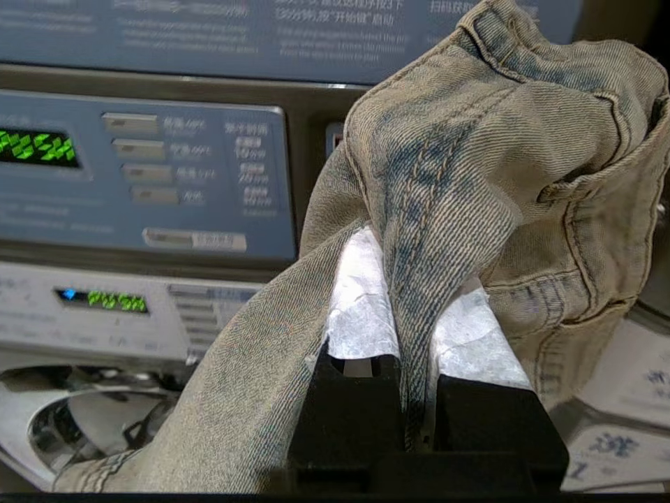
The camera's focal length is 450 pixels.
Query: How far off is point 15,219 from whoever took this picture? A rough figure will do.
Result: Around 29 cm.
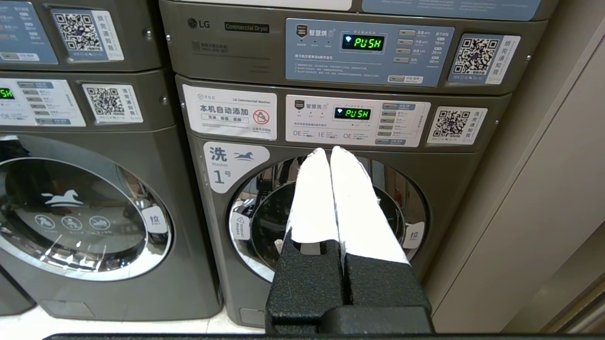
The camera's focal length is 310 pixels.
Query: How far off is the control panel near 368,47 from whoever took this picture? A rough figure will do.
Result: Around 52 cm.
